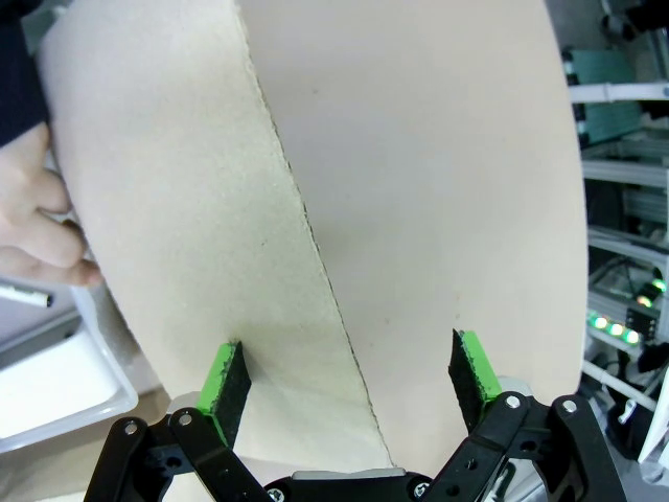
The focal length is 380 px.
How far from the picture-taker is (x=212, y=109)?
111 millimetres

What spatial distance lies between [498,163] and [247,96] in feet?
0.985

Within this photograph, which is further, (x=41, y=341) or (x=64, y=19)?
(x=41, y=341)

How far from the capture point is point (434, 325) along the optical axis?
359 millimetres

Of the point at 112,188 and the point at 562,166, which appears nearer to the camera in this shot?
the point at 112,188

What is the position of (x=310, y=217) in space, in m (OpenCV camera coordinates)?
(-0.019, -0.033, 0.295)

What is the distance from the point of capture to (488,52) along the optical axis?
308mm

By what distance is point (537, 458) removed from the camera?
3.47 inches

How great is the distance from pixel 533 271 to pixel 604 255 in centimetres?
137.2

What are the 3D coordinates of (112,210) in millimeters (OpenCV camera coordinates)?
(-95, -21, 142)

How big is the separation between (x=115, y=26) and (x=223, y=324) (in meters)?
0.125

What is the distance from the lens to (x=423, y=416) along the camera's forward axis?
38.8 centimetres

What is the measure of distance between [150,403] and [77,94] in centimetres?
25.3

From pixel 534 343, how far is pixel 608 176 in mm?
1021

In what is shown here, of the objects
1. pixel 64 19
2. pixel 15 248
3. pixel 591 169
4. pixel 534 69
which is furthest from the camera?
pixel 591 169

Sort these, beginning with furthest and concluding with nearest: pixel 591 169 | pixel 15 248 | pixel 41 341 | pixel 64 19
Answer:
pixel 591 169 > pixel 41 341 > pixel 15 248 > pixel 64 19

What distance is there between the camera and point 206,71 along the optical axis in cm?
10.7

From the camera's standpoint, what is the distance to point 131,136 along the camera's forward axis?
0.126 meters

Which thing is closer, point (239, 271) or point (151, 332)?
point (239, 271)

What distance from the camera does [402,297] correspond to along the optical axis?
34.0 centimetres

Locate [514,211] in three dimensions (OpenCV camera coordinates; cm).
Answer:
(18.4, -5.0, 36.0)

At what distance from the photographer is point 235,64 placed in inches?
4.08

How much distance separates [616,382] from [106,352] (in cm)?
168.3
